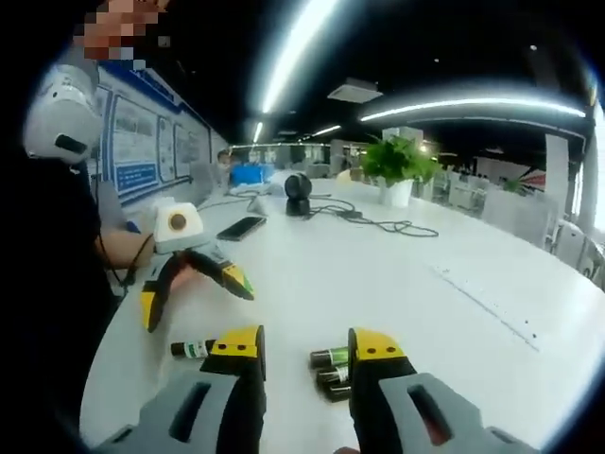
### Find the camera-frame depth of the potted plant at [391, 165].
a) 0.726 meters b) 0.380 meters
a)

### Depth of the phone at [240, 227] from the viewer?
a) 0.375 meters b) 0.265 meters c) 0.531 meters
c)

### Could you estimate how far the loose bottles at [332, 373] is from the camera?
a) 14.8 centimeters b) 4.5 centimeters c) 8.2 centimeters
a)

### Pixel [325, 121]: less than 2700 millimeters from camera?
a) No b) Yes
a)

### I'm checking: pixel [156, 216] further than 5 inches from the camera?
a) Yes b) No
a)

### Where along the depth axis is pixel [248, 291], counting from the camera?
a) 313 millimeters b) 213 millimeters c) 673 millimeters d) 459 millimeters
b)

